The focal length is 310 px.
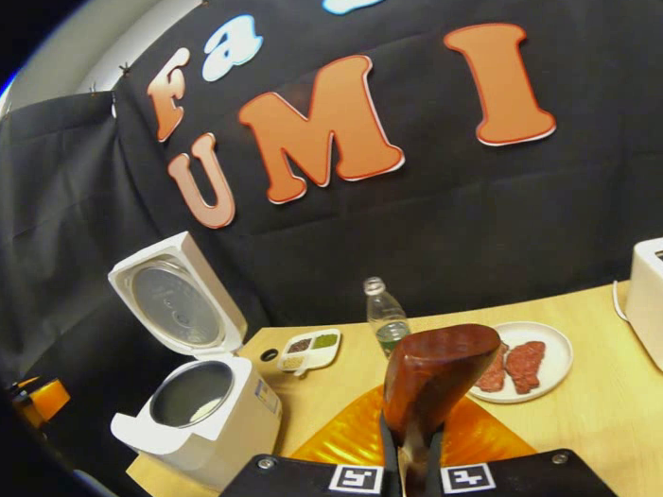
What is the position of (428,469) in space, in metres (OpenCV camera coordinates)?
(0.024, 0.078, 0.066)

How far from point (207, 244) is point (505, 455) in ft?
3.44

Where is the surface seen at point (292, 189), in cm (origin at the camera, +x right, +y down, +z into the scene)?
(-10.2, -16.6, 74.6)

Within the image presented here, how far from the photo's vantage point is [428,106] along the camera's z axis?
540 millimetres

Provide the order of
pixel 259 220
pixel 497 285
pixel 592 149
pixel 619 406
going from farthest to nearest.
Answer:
pixel 259 220, pixel 497 285, pixel 592 149, pixel 619 406

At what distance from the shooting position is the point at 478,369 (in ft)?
0.24

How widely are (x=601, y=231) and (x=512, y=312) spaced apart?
30.1 cm

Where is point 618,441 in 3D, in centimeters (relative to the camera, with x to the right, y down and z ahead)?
(32.0, 28.2, 16.0)

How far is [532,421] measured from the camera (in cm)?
28.2

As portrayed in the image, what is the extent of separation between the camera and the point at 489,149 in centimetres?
52.8

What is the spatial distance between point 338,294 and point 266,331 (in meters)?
0.32

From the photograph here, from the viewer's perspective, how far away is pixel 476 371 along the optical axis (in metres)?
0.07

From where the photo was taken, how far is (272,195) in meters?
0.78

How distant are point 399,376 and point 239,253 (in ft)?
2.99

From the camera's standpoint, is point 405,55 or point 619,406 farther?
point 405,55

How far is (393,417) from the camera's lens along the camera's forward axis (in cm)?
9.0

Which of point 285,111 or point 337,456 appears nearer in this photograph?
point 337,456

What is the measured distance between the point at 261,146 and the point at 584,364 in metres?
0.87

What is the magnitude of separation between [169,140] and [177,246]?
73.0 cm

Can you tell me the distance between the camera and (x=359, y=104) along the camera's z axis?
587mm

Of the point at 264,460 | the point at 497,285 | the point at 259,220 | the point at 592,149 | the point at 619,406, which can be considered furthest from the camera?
the point at 259,220

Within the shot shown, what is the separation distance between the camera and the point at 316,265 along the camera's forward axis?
0.83 meters
